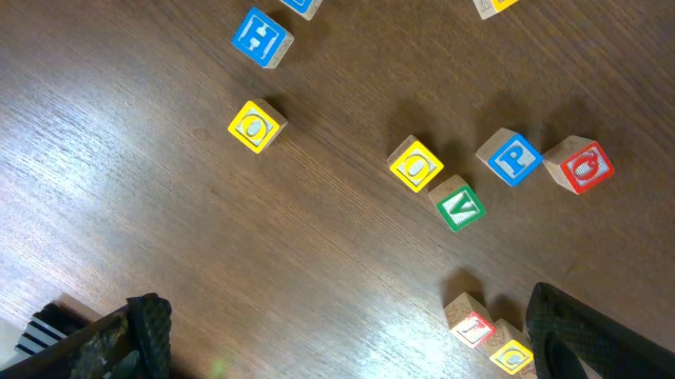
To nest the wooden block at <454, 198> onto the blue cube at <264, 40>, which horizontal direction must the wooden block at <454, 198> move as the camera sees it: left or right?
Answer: left
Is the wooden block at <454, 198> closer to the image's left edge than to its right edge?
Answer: no
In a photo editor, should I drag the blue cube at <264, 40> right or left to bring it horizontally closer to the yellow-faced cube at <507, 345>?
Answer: right
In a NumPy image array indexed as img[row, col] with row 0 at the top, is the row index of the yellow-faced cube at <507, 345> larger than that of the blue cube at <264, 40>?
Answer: yes
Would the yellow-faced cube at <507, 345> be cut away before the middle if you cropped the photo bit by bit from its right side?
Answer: yes
